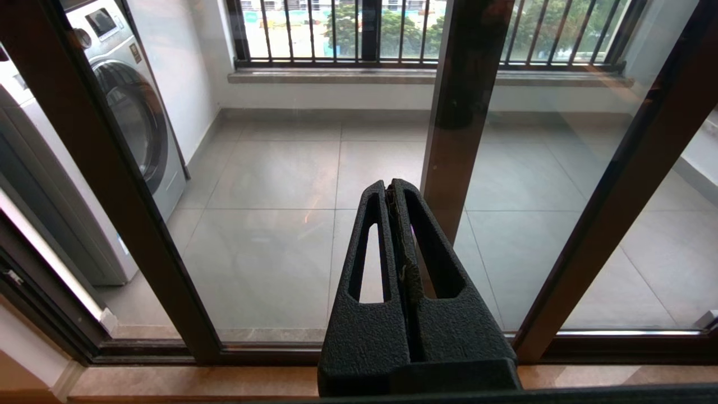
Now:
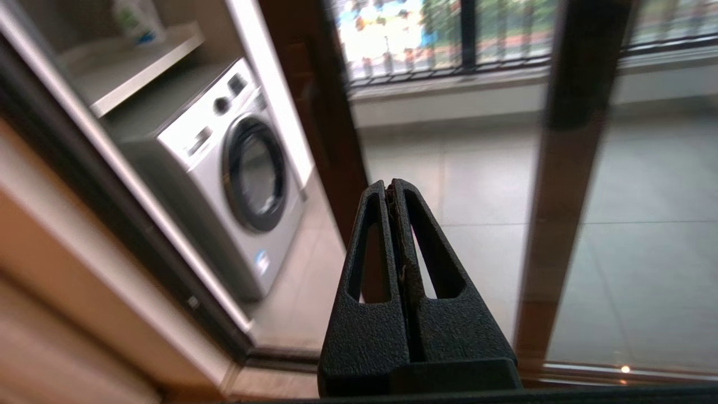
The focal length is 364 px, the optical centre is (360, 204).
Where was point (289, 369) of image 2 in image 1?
[152, 362]
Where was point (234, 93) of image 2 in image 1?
[96, 32]
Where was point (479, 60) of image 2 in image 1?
[381, 54]
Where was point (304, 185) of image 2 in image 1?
[187, 162]
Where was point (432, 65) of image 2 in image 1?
[334, 53]
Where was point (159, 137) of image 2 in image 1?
out of view
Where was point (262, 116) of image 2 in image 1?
[136, 69]
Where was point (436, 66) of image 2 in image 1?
[339, 54]
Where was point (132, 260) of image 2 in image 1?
out of view
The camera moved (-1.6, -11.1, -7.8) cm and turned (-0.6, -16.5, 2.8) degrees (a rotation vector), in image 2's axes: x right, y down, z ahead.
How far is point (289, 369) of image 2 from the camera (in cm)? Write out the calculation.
Same point in image 1: (152, 362)
Lens distortion: small
With the camera's turn undone = (152, 362) rotated by (0.6, 16.5, -2.8) degrees = (282, 348)
Parallax in y = 348 − 369 = -21 px
Pixels from centre = 348 − 204 = 144 px
Depth = (focal length × move down − pixels from centre × move ahead) / parallax = (364 × (-11.1) − 144 × (-7.8)) / (-21) = (-4040.4 − (-1123.2)) / (-21) = -2917.2 / (-21) = 138.9 cm
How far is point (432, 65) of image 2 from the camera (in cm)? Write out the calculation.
Same point in image 1: (334, 53)
Lens distortion: small
With the camera's turn undone = (334, 53) rotated by (0.6, 16.5, -2.8) degrees = (432, 45)
Parallax in y = 45 − 65 = -20 px
Pixels from centre = 45 − 204 = -159 px
Depth = (focal length × move down − pixels from centre × move ahead) / parallax = (364 × (-11.1) − (-159) × (-7.8)) / (-20) = (-4040.4 − 1240.2) / (-20) = -5280.6 / (-20) = 264.0 cm
